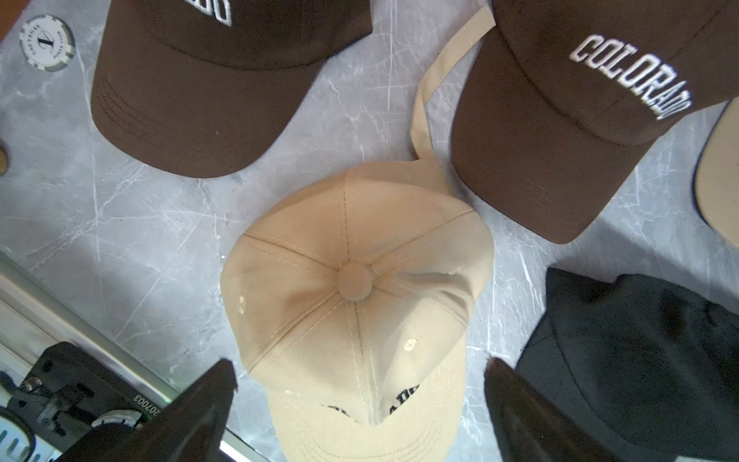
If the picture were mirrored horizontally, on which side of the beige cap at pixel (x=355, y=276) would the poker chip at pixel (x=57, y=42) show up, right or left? Right.
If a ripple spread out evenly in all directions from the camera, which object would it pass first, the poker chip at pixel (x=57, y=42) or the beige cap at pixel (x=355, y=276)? The beige cap.
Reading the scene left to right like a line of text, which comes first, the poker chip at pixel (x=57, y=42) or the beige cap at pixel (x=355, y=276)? The poker chip.
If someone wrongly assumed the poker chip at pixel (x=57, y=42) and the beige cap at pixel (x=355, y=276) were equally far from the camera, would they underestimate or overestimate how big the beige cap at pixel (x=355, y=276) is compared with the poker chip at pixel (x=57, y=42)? Overestimate.
